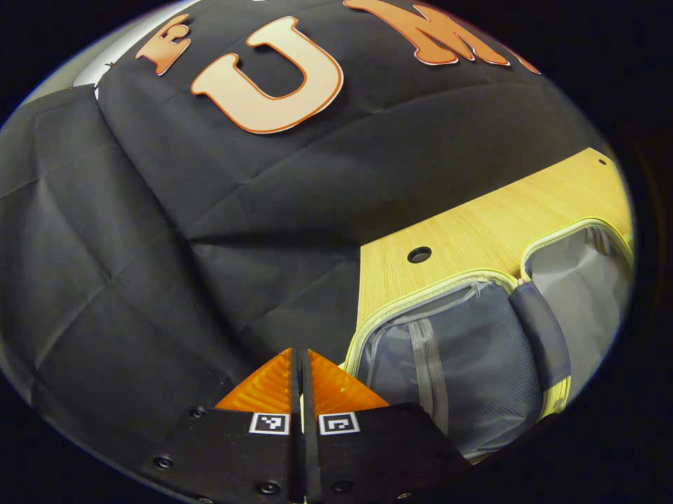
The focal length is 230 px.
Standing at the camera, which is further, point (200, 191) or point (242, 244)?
point (242, 244)

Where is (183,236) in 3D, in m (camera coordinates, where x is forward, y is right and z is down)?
(0.554, -0.452, -0.057)

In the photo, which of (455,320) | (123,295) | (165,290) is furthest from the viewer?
(165,290)

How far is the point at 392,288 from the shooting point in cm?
44.6

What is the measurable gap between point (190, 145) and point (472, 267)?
0.696m

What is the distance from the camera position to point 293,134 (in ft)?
1.341

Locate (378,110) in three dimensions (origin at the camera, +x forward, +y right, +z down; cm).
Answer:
(36.5, 9.9, -32.0)

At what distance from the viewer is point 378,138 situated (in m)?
0.407

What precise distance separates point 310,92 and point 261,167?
22.7 centimetres

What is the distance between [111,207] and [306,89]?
23.25 inches

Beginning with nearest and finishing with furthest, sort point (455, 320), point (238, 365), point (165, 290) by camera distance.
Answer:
point (455, 320) → point (165, 290) → point (238, 365)

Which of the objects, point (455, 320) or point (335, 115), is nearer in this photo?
point (455, 320)

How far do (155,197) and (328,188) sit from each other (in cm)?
50.4

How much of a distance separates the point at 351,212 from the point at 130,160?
0.694m

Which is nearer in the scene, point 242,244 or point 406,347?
point 406,347

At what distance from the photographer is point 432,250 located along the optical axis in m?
0.477

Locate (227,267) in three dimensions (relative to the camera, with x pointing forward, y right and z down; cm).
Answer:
(60.1, -31.8, 5.0)

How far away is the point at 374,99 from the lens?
0.347 metres

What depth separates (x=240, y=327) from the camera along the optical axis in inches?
24.78

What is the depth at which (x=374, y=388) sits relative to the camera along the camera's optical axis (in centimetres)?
24.3

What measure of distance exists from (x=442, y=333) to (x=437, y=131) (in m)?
0.436

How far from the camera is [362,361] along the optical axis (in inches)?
10.85

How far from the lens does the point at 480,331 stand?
234mm
